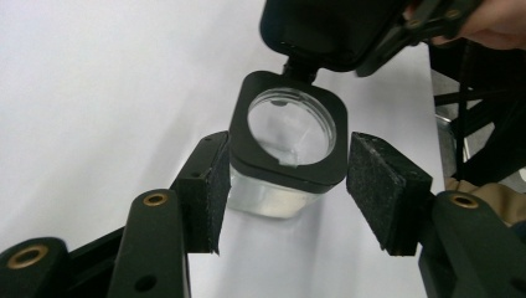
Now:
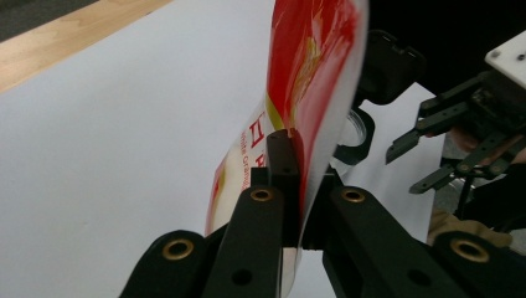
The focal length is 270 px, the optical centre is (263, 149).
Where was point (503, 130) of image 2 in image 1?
out of view
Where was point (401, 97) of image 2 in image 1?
hidden
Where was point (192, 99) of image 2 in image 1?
[41, 139]
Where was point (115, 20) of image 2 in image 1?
out of view
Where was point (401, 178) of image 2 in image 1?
hidden
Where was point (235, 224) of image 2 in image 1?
on the gripper
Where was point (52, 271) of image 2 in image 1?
out of view
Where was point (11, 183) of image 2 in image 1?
out of view
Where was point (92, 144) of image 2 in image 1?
out of view
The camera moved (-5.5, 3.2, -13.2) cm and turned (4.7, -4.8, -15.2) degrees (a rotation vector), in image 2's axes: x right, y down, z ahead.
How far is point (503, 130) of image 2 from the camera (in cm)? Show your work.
Same point in image 1: out of view, so can't triangulate
Depth by eye: about 23.4 cm
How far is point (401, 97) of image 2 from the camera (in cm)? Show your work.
Same point in image 1: hidden, so can't triangulate
Depth by eye: about 48.8 cm
